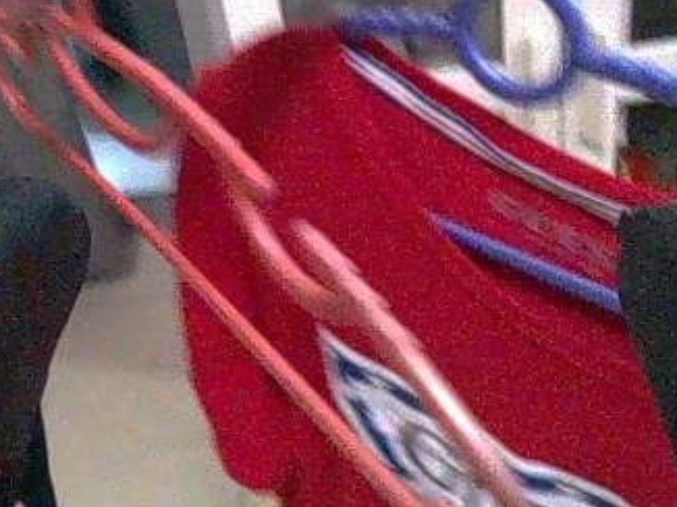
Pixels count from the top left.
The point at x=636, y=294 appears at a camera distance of 0.101 meters.
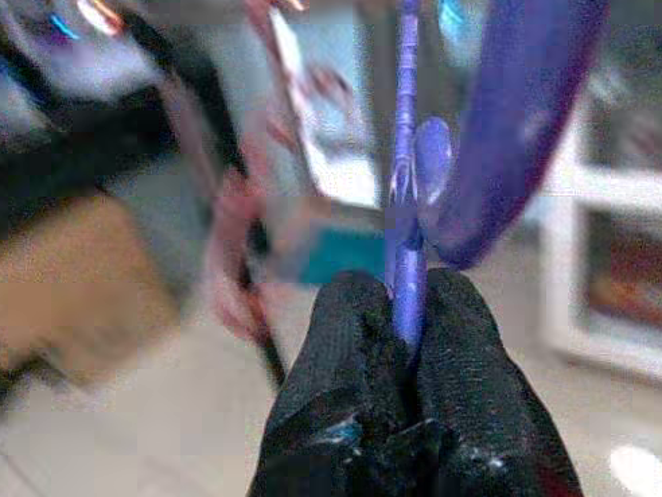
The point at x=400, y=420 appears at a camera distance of 0.064 meters.
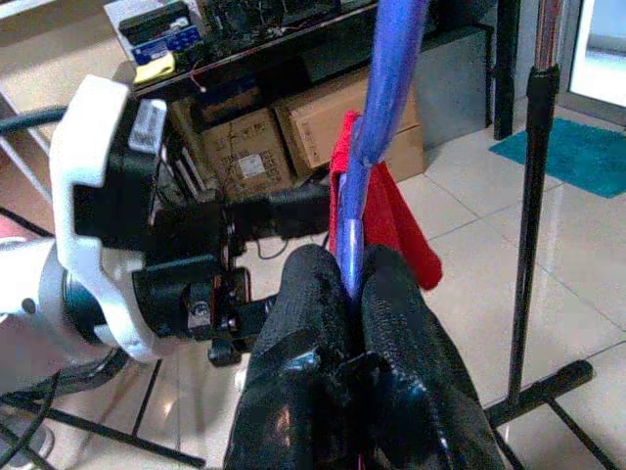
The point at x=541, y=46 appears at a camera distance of 0.439 meters.
